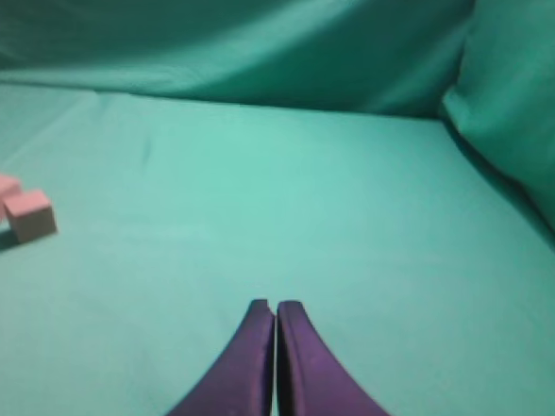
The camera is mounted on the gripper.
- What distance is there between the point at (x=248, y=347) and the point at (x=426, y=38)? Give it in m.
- 0.643m.
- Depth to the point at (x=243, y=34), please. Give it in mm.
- 666mm.
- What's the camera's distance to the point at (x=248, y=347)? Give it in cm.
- 9.2cm.
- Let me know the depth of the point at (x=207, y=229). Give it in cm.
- 39.6cm.
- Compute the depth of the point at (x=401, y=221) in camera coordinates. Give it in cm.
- 42.2cm.
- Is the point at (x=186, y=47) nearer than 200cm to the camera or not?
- Yes.
